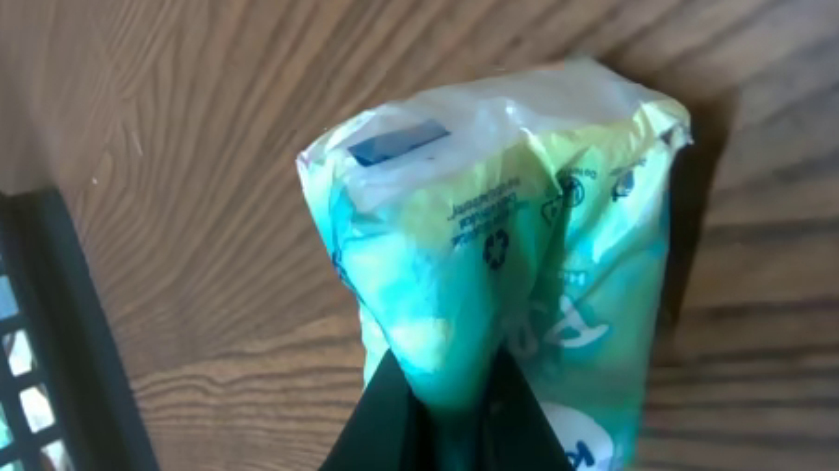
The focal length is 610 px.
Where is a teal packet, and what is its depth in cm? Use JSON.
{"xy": [485, 186], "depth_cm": 7.3}
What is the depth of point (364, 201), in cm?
6.9
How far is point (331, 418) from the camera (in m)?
0.21
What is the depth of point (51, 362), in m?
0.38
